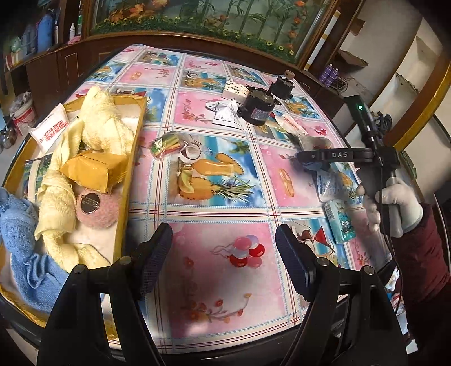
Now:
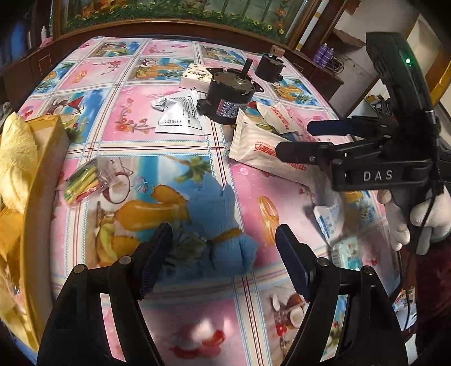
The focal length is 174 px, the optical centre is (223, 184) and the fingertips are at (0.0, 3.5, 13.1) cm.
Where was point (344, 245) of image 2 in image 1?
[333, 202]
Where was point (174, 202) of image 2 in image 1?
[229, 163]
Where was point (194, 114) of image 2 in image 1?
[235, 116]
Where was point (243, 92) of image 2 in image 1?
[269, 104]
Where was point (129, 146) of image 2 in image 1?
[195, 128]
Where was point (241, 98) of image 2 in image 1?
[267, 108]
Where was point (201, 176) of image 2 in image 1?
[244, 151]
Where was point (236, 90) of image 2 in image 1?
[265, 103]
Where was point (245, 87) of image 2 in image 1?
[270, 101]
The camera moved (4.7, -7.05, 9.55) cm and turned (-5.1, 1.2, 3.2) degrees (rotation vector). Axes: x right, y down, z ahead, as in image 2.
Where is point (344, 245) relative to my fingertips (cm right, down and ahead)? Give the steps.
In image 1: (333, 202)
Lens distortion: too large to triangulate
Depth: about 15.8 cm
Right of the camera: about 14.1 cm
Down from the camera: about 7.2 cm
From the fingertips = (right, down, depth) - fingertips = (14.1, 7.2, 15.8) - (0.0, 3.5, 13.1) = (14.1, 3.7, 2.7) cm
Between the fingers? no
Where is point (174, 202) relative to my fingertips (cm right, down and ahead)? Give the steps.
In image 1: (229, 163)
Lens distortion: small
Corrected for the turn = (229, 163) rotated by (5.1, -1.2, -3.2) degrees = (224, 147)
Disparity in y = 147 - 202 = -55 px
Pixels from centre = 147 - 184 = -37 px
Depth = (focal length * move down - pixels from centre * move ahead) / disparity = (174 * (-7.05) - (-37) * 9.55) / (-55) = (-1226.7 - (-353.35)) / (-55) = -873.35 / (-55) = 15.9 cm
Right of the camera: about -4.7 cm
Down from the camera: about 1.8 cm
From the fingertips = (right, down, depth) - fingertips = (-4.7, 1.8, 15.9) - (0.0, 3.5, 13.1) = (-4.7, -1.7, 2.8) cm
Between the fingers? no
